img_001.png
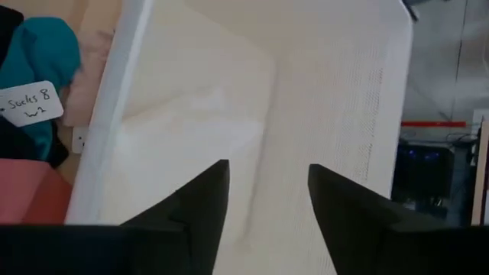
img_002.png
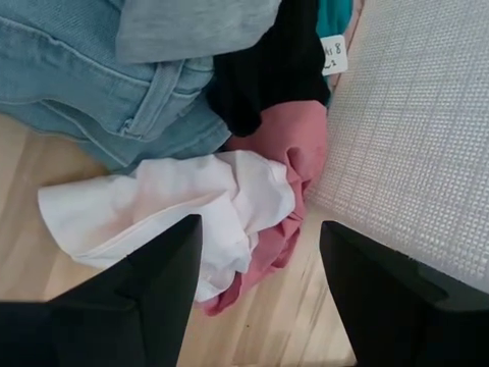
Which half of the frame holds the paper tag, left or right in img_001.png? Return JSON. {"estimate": "left"}
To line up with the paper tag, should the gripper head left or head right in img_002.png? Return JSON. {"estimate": "right"}
